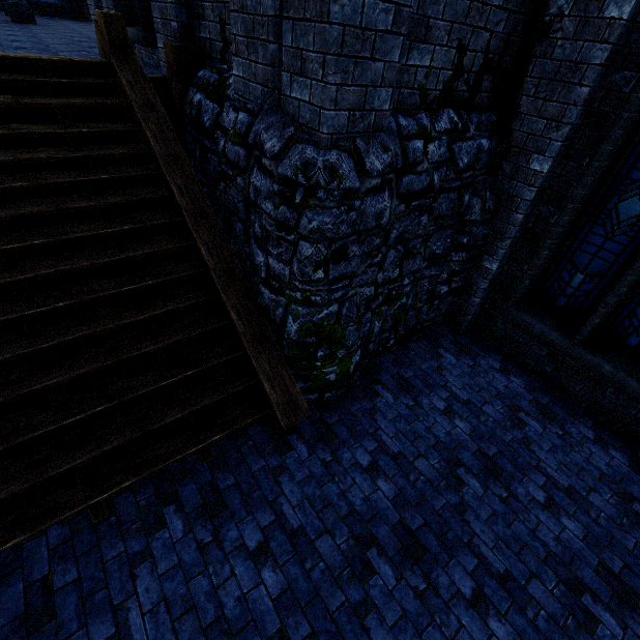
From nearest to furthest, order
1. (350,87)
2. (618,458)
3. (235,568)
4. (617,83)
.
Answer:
1. (350,87)
2. (235,568)
3. (617,83)
4. (618,458)

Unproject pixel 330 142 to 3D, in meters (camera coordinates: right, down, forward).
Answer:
(0.10, -1.64, 3.06)

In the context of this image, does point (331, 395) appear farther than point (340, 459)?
Yes

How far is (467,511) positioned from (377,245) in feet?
10.5

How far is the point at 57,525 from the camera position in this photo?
3262 mm

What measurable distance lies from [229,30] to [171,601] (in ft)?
20.6

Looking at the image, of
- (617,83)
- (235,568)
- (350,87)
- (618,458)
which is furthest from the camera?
(618,458)

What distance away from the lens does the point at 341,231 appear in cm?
338

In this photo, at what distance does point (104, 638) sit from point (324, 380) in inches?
121

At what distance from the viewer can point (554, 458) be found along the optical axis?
14.2 feet

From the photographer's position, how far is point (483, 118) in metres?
4.35

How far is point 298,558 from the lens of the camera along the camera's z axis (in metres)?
3.24

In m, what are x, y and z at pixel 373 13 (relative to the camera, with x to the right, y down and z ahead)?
(0.42, -2.41, 2.60)

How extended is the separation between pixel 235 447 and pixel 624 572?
4.38m

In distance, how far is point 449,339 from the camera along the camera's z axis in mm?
5927

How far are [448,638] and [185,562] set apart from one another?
2460 mm

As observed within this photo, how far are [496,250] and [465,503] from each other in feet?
11.8

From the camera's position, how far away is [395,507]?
12.1ft

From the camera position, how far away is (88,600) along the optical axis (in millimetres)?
2879

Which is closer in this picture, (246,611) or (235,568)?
(246,611)

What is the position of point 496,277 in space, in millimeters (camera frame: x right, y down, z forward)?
(2929, -709, 5448)

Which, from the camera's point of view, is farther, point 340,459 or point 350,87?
point 340,459

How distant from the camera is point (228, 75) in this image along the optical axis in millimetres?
4403
